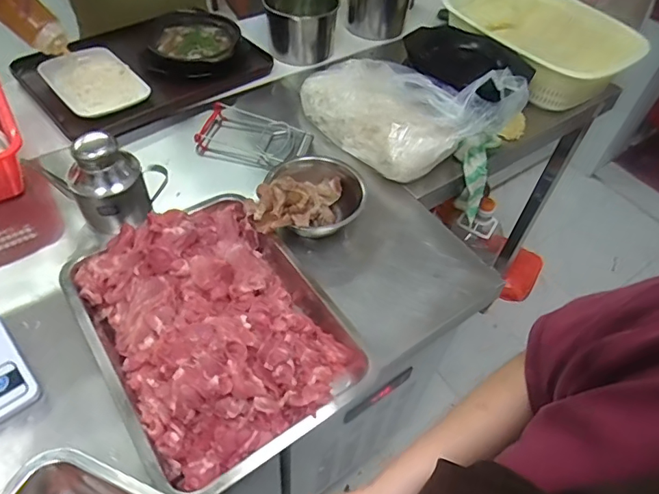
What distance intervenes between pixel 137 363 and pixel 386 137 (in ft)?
1.627

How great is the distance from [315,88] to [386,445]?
2.982 feet

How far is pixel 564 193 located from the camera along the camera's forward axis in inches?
67.41

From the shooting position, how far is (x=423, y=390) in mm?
1363

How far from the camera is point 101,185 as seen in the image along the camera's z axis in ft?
2.173

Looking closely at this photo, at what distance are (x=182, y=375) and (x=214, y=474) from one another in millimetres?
104

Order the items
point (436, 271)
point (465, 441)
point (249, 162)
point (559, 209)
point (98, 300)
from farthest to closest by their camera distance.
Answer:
point (559, 209)
point (249, 162)
point (436, 271)
point (98, 300)
point (465, 441)

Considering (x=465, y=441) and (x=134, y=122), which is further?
(x=134, y=122)

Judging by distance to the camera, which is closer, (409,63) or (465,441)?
(465,441)

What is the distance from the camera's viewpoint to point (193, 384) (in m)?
0.483

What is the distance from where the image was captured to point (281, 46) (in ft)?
3.271

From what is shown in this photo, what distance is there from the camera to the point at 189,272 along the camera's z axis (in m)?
0.607

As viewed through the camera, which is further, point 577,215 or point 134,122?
point 577,215

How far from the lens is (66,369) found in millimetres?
569

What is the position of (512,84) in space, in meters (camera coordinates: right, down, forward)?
(0.282, -0.251, 0.766)

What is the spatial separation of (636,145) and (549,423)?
7.227 ft

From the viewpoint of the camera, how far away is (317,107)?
2.809 feet

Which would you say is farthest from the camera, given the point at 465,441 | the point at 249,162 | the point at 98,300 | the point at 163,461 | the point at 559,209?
the point at 559,209

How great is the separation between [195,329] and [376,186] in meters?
0.399

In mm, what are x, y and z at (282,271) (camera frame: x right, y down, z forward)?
(-62, 33, 667)

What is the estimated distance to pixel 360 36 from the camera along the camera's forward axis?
106.7 cm

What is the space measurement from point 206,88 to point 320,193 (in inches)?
14.16

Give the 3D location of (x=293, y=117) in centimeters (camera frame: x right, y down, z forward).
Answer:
(-6.9, -25.2, 97.1)
